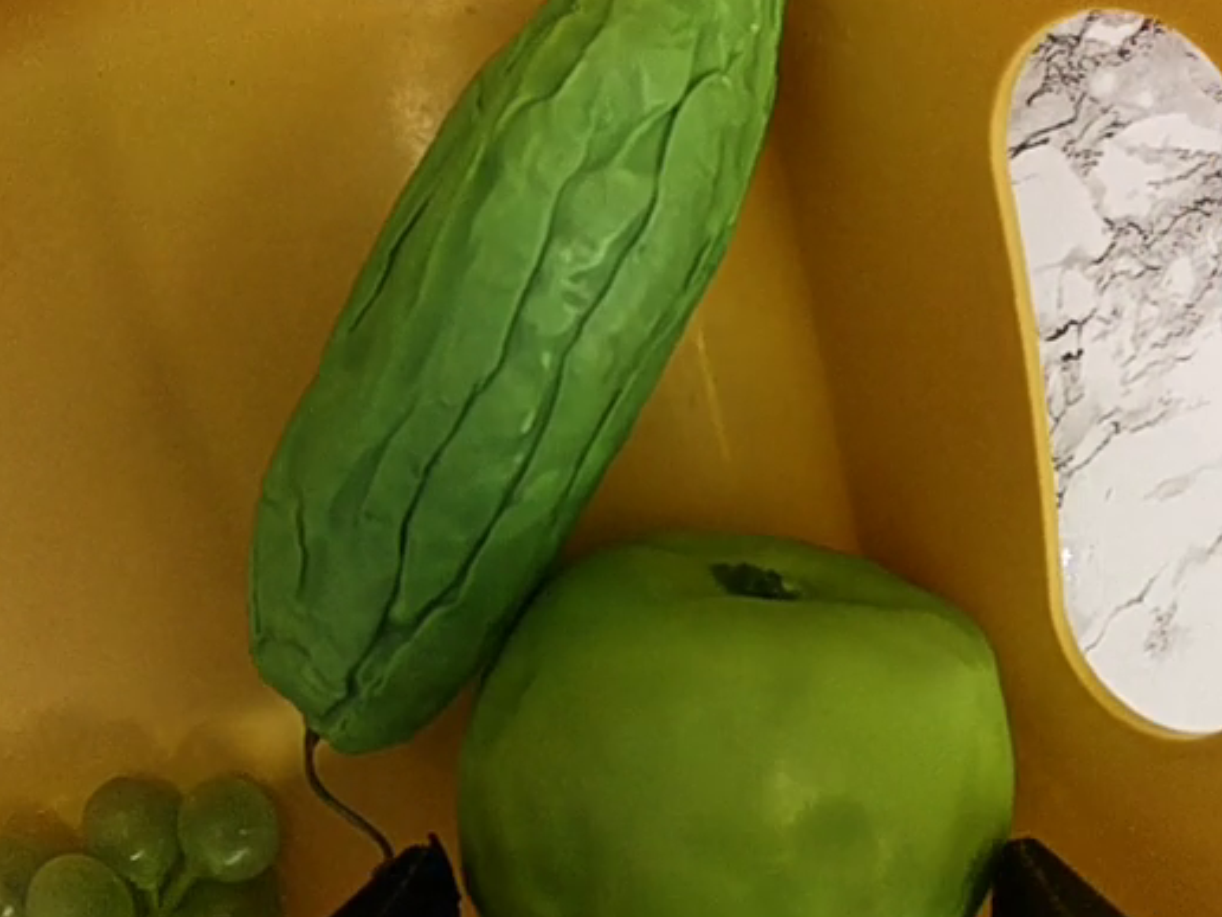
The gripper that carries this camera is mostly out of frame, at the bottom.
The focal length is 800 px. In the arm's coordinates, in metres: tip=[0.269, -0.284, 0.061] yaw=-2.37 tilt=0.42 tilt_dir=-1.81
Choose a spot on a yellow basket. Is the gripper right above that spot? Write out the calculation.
Yellow basket: pixel (195, 86)
Spot straight below the gripper: (721, 891)
Offset right in the picture ≈ -0.064 m
Offset up in the picture ≈ 0.111 m
Picture right, in the arm's axes = (cos(yaw), sin(yaw)) = (cos(-2.37), sin(-2.37)) = (-0.717, -0.697)
Picture up, in the arm's axes = (-sin(yaw), cos(yaw)) = (0.697, -0.717)
Move = offset right · picture right + offset up · picture up = -0.064 · (-0.717, -0.697) + 0.111 · (0.697, -0.717) = (0.123, -0.035) m
Target = tip + move = (0.269, -0.284) + (0.123, -0.035) = (0.392, -0.319) m
Length of the move = √(0.123² + (-0.035)²) = 0.128 m
Lined up (within 0.02 m)? 0.128 ≥ 0.02, so no
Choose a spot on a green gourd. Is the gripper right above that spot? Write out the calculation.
Green gourd: pixel (538, 271)
Spot straight below the gripper: (721, 891)
Offset right in the picture ≈ -0.015 m
Offset up in the picture ≈ 0.075 m
Picture right, in the arm's axes = (cos(yaw), sin(yaw)) = (cos(-2.37), sin(-2.37)) = (-0.717, -0.697)
Picture up, in the arm's axes = (-sin(yaw), cos(yaw)) = (0.697, -0.717)
Move = offset right · picture right + offset up · picture up = -0.015 · (-0.717, -0.697) + 0.075 · (0.697, -0.717) = (0.063, -0.043) m
Target = tip + move = (0.269, -0.284) + (0.063, -0.043) = (0.332, -0.327) m
Length of the move = √(0.063² + (-0.043)²) = 0.076 m
Lined up (within 0.02 m)? 0.076 ≥ 0.02, so no
